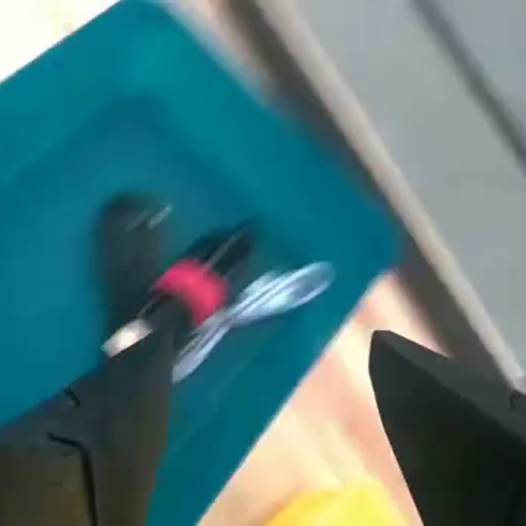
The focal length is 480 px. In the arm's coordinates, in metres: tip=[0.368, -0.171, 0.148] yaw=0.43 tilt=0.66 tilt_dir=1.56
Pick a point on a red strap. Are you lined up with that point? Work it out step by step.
Red strap: at (189, 282)
Going straight down, the gripper lands at: (153, 362)
Offset right in the picture ≈ 0.010 m
Offset up in the picture ≈ 0.038 m
Picture right, in the arm's axes = (cos(yaw), sin(yaw)) = (cos(0.43), sin(0.43)) = (0.909, 0.417)
Picture up, in the arm's axes = (-sin(yaw), cos(yaw)) = (-0.417, 0.909)
Move = offset right * picture right + offset up * picture up = 0.010 * (0.909, 0.417) + 0.038 * (-0.417, 0.909) = (-0.007, 0.039) m
Goal = tip + move = (0.368, -0.171) + (-0.007, 0.039) = (0.361, -0.132) m
Length of the move = sqrt((-0.007)^2 + 0.039^2) = 0.040 m
Lined up (within 0.02 m)? 0.040 >= 0.02, so no
